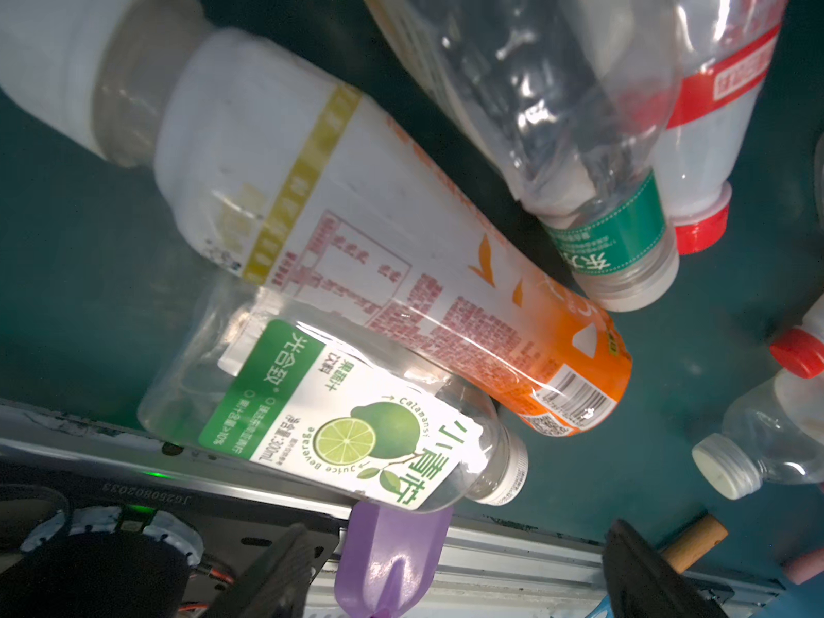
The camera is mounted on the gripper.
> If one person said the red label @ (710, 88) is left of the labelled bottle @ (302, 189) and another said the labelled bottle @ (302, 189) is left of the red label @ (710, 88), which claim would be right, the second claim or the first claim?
The second claim.
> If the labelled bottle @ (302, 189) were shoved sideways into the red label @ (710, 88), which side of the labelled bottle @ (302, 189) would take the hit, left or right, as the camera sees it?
Right.
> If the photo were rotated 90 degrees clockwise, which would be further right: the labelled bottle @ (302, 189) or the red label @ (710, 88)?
The red label.
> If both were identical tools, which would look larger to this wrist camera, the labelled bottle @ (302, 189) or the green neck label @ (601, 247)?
The labelled bottle.
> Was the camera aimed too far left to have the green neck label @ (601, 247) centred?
Yes.
